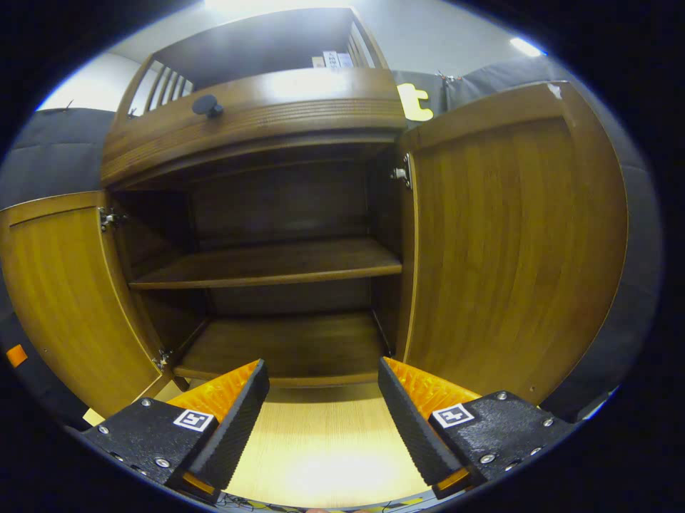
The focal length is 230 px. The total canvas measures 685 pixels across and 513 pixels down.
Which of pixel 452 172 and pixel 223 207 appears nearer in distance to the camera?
pixel 452 172

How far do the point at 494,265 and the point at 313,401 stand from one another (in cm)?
50.7

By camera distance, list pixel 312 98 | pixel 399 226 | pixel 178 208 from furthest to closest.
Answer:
pixel 178 208
pixel 399 226
pixel 312 98

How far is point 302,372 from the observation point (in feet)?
1.42

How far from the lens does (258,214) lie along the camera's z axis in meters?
0.59

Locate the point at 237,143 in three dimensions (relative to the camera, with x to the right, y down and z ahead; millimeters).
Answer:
(-146, -187, 265)

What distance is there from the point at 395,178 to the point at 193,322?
2.167 ft

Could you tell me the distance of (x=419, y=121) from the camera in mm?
847

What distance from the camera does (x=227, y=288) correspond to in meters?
0.65

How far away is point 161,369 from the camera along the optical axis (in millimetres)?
343

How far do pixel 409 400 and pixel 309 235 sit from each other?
1.858ft

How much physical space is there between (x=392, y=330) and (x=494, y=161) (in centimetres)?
40.3

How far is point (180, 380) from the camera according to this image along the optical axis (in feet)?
1.31

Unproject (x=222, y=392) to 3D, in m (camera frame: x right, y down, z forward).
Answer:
(-0.063, 0.084, 0.089)

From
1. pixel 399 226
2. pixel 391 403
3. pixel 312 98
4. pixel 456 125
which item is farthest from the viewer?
pixel 399 226

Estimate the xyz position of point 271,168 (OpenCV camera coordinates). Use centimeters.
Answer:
(-18.6, -27.2, 55.2)

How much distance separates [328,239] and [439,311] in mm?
359

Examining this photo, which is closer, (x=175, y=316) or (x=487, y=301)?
(x=487, y=301)

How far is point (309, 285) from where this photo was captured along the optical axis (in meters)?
0.67

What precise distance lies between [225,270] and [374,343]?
0.40 meters

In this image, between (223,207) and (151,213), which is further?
(223,207)

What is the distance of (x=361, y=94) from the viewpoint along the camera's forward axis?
0.26 meters

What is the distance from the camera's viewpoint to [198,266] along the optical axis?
39.7 cm
